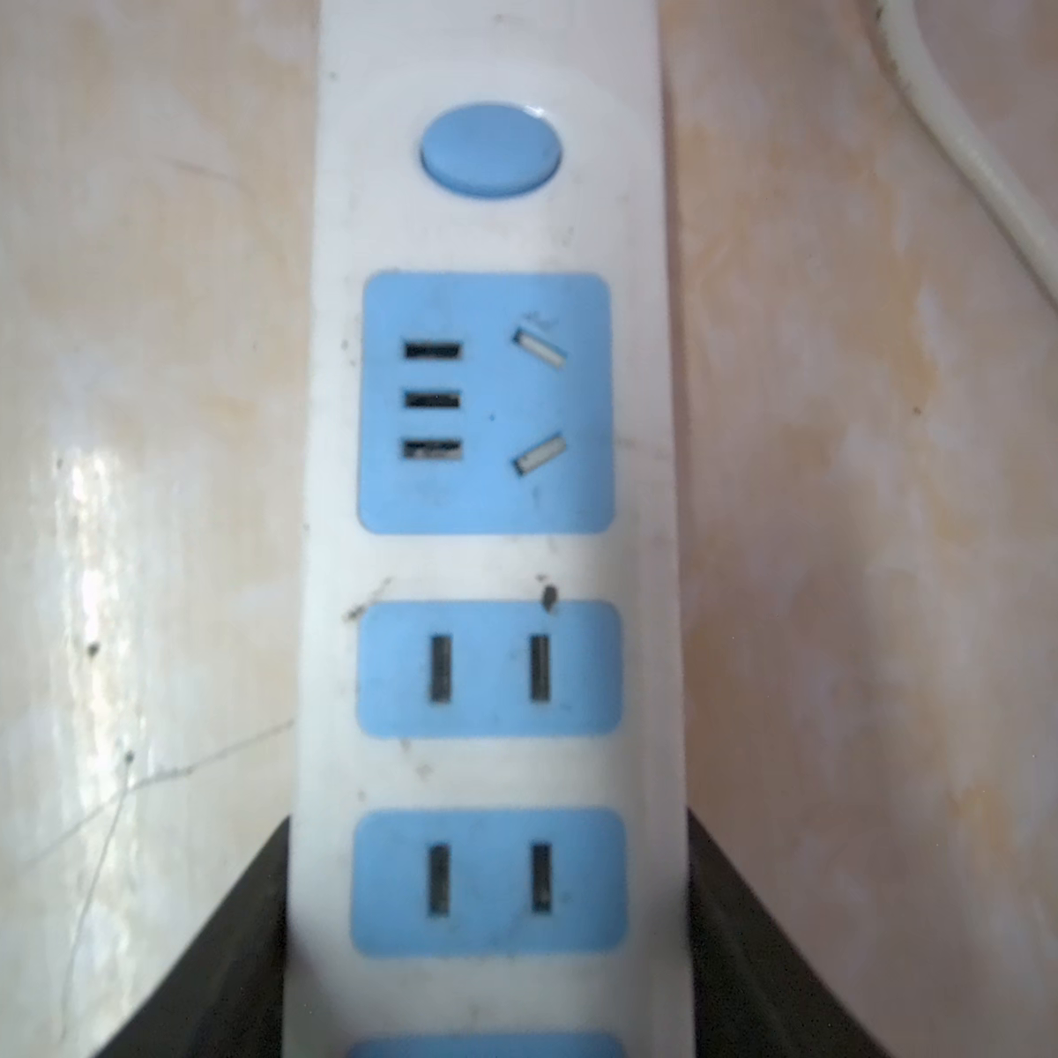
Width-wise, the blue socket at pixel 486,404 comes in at 3.4 centimetres.
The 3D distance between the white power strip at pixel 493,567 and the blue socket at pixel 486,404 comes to 2.1 centimetres.
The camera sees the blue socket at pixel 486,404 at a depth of 8.0 centimetres.
